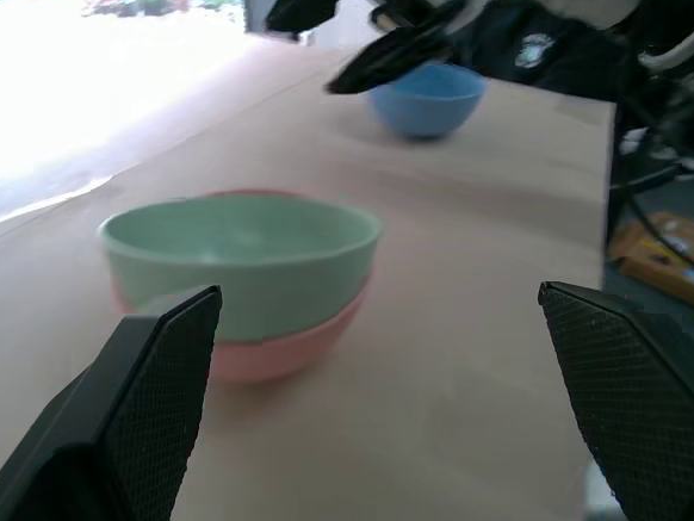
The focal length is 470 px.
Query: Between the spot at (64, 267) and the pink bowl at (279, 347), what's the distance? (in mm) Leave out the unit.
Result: 176
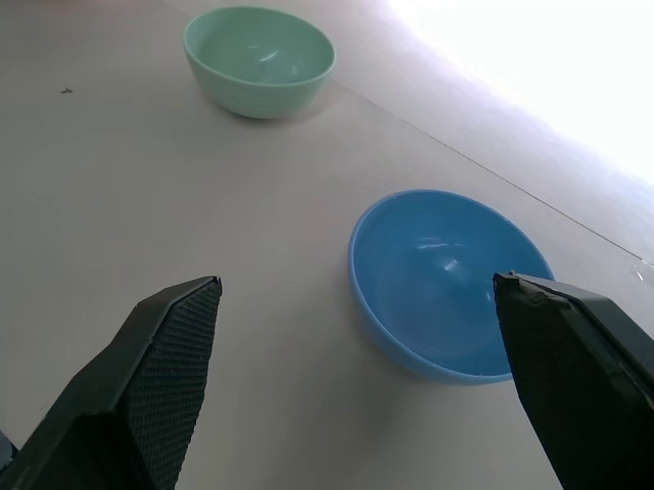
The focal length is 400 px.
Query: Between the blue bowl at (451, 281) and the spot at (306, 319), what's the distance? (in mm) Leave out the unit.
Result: 108
